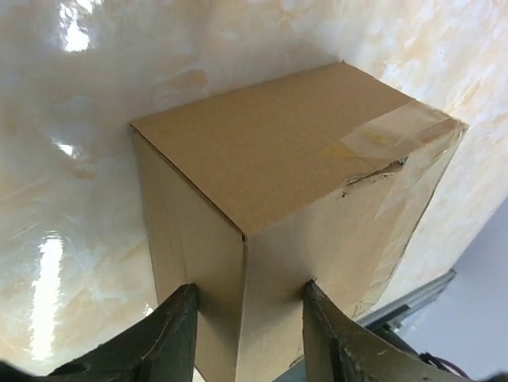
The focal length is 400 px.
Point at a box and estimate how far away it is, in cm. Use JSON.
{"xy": [280, 182], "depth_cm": 10.7}
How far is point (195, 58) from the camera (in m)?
0.125
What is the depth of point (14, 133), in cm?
10.4
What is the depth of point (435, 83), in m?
0.240
